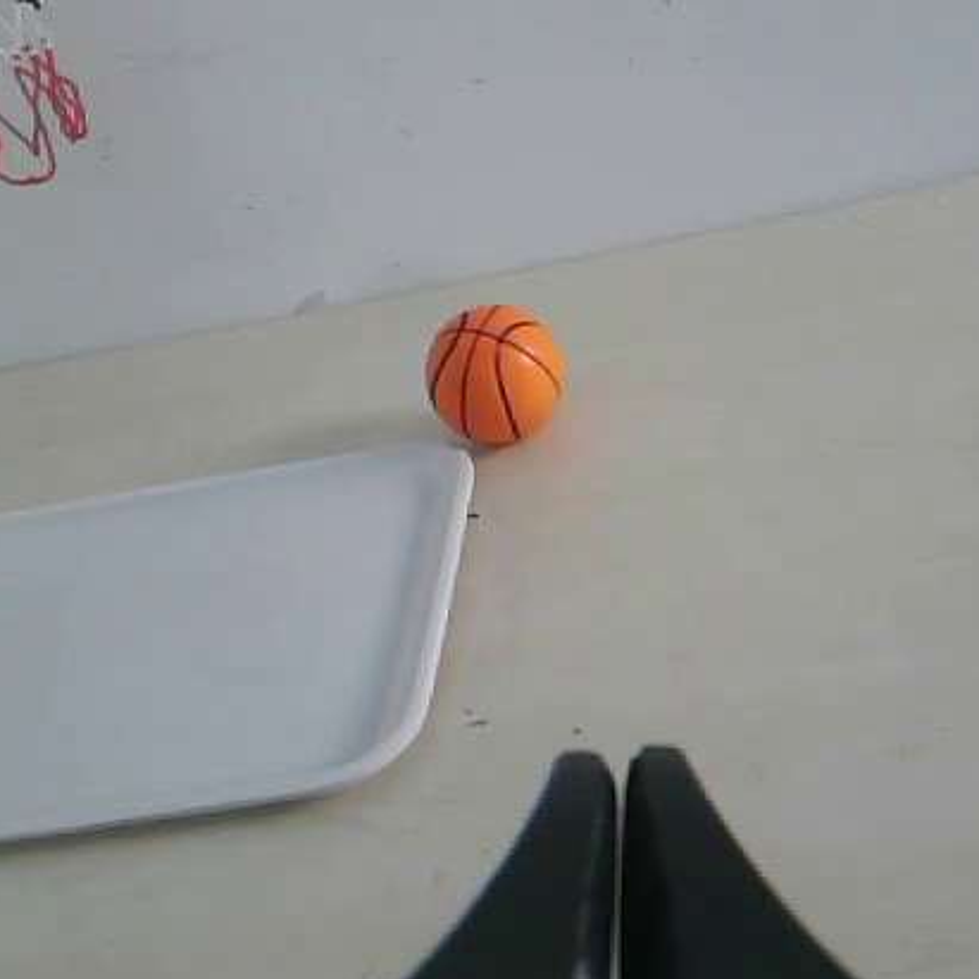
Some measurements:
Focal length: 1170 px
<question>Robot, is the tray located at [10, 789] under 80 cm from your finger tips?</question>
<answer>Yep</answer>
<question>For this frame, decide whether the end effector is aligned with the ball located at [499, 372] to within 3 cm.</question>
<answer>Nope</answer>
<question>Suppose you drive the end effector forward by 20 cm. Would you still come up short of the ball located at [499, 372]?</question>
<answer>Yep</answer>
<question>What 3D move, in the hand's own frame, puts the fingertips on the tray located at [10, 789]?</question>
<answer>20.8 cm left, 15.5 cm down and 25.0 cm forward</answer>
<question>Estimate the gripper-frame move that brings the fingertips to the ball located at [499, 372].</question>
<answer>4.9 cm left, 4.2 cm down and 38.9 cm forward</answer>
